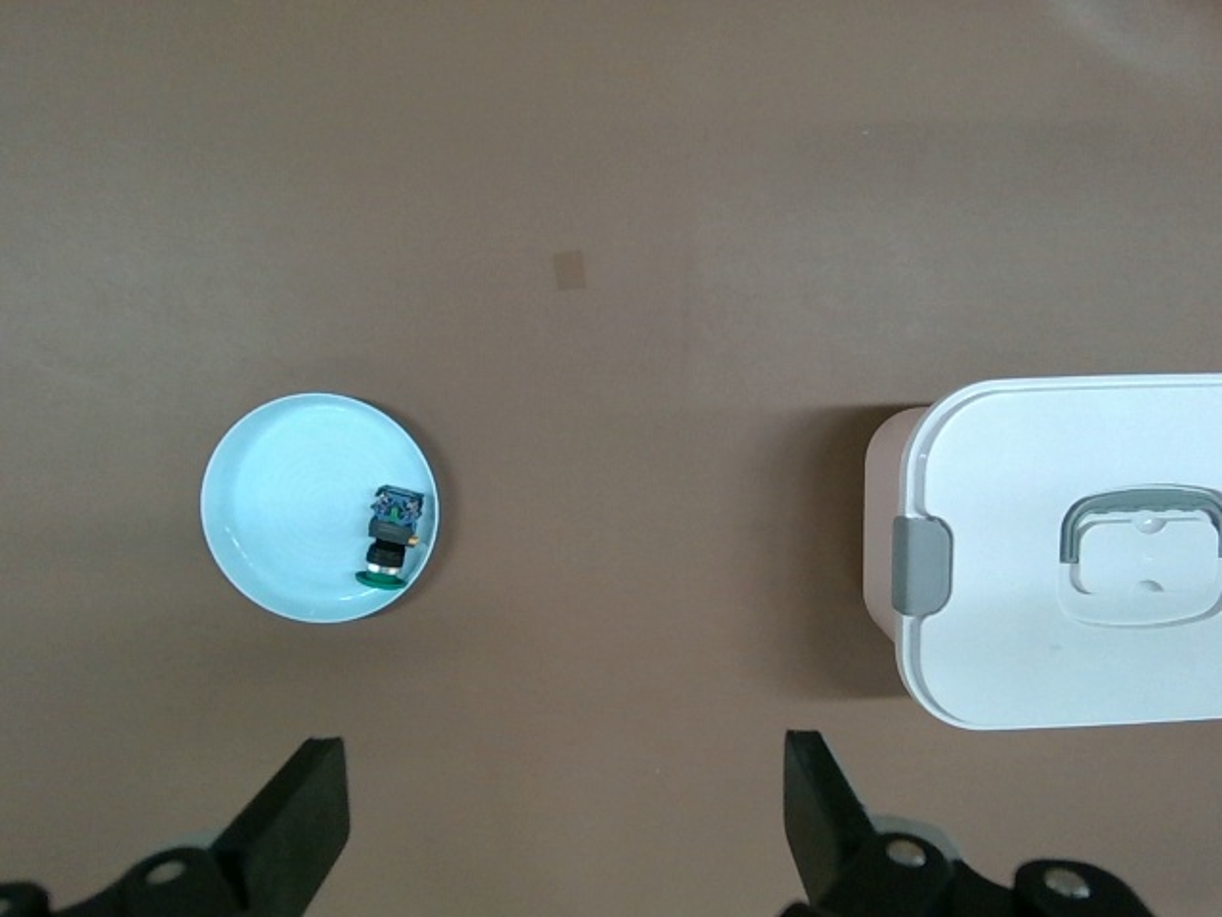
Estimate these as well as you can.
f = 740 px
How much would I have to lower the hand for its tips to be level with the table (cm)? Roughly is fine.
45 cm
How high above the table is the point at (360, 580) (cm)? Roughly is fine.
2 cm
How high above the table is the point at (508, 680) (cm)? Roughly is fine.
0 cm
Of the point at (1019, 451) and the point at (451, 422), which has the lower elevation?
the point at (451, 422)
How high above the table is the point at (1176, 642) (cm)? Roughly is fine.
16 cm
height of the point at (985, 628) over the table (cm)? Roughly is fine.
16 cm
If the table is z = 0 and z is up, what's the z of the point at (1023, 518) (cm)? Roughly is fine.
16 cm
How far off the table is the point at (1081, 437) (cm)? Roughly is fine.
16 cm
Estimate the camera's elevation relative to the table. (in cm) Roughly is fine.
61 cm
